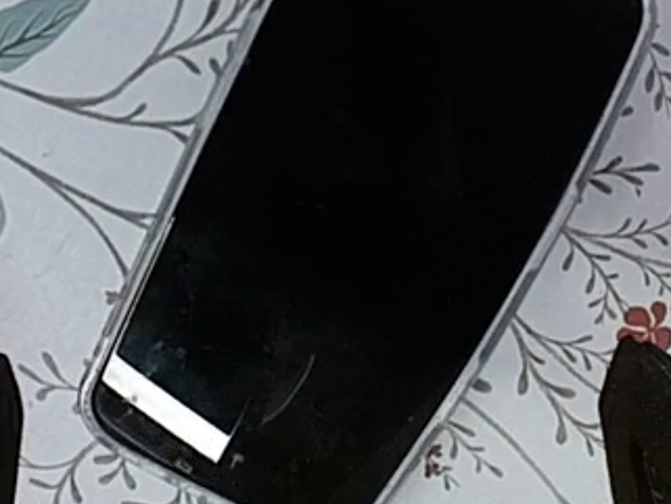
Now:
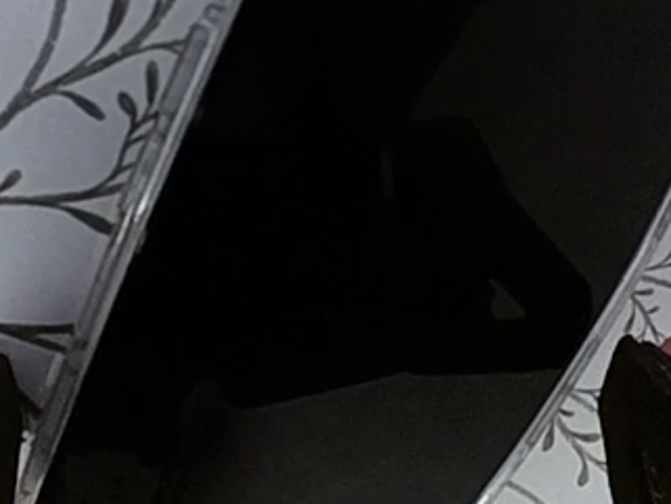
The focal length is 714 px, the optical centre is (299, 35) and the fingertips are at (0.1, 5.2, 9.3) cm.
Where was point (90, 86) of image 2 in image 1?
[194, 53]
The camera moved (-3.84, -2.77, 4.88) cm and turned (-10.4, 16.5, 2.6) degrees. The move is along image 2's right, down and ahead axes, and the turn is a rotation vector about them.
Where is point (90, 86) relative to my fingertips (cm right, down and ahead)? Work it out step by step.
Same point in image 1: (194, 53)
Lens distortion: small
Without the rotation = (194, 53) rotated by (10.4, -16.5, -2.6) degrees = (-37, -72)
Parallax in y = -72 - 86 = -158 px
Pixels from centre = -72 - 35 = -107 px
Depth = (focal length · move down - pixels from centre · move ahead) / parallax = (714 · (-2.77) - (-107) · 4.88) / (-158) = (-1977.78 - (-522.16)) / (-158) = -1455.62 / (-158) = 9.2 cm
Right of the camera = (x - centre x) · depth / focal length = (90 - 299) · 9.2 / 714 = -2.7 cm
Down from the camera = (y - centre y) · depth / focal length = (86 - 35) · 9.2 / 714 = 0.7 cm
From the fingertips = (right, down, depth) - fingertips = (-2.7, 0.7, 9.2) - (0.1, 5.2, 9.3) = (-2.8, -4.5, -0.1) cm
Would closing now pinch that exact spot? no
